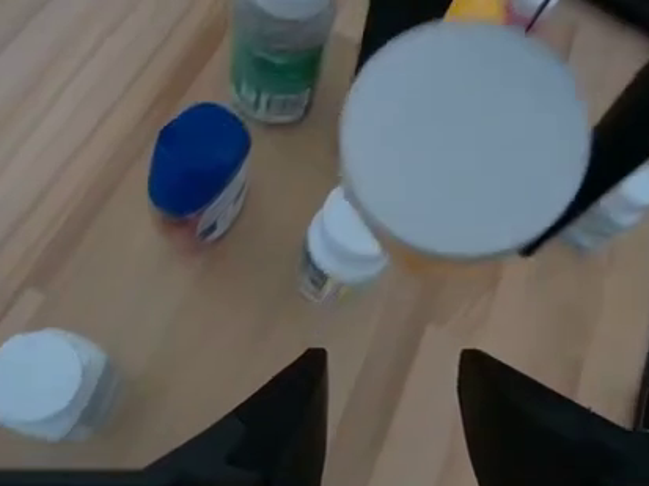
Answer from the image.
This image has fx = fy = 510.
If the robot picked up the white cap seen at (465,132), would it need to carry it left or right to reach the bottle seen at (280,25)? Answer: left
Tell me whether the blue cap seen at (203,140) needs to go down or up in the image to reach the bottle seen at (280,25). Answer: up
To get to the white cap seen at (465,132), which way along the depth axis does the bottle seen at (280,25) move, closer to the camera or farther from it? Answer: closer
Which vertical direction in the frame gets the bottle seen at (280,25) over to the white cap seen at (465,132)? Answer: down
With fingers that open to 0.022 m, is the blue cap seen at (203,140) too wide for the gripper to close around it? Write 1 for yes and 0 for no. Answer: 1
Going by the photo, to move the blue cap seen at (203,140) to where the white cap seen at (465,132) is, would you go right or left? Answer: right
